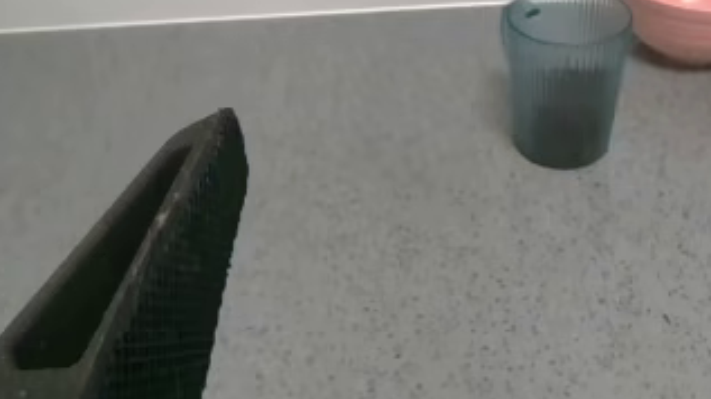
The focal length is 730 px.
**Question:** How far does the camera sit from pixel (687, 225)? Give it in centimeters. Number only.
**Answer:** 45

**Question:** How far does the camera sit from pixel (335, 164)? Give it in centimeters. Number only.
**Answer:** 55

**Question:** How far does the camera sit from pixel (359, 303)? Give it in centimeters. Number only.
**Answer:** 45

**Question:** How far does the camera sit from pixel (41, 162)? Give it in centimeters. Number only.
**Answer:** 60

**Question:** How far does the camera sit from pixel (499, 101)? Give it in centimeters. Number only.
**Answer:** 59

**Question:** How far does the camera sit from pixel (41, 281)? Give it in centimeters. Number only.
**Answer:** 50

